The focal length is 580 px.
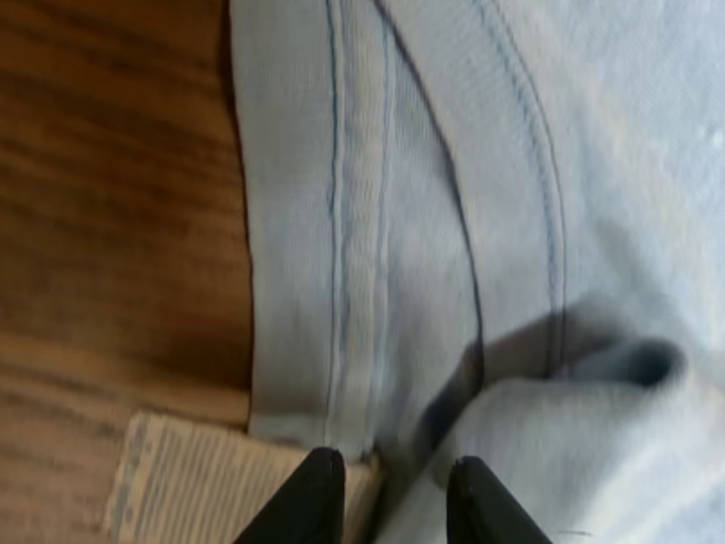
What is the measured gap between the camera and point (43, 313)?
3.92 inches

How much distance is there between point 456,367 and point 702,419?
0.054 m

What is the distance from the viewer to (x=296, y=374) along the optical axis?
0.108m

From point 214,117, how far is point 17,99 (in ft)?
0.094

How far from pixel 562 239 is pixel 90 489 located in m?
0.100

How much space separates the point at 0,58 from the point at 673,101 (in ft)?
0.382

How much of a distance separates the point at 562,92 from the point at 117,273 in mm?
85

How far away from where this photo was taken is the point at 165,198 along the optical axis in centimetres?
9.8

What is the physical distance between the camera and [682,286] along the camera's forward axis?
0.119 m

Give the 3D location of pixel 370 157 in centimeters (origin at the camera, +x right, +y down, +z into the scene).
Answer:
(0.2, -2.0, 10.2)

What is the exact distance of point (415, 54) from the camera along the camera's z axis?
99 mm

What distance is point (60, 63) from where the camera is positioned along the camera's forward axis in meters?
0.091

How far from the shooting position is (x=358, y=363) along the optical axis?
0.360 feet

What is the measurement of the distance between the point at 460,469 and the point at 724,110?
8.9 centimetres

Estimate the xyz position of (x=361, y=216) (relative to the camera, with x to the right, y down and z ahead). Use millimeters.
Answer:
(0, -10, 104)

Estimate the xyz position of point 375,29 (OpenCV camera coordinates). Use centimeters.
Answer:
(0.2, -4.0, 9.7)

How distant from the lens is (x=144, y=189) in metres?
0.098

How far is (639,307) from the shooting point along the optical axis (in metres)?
0.118
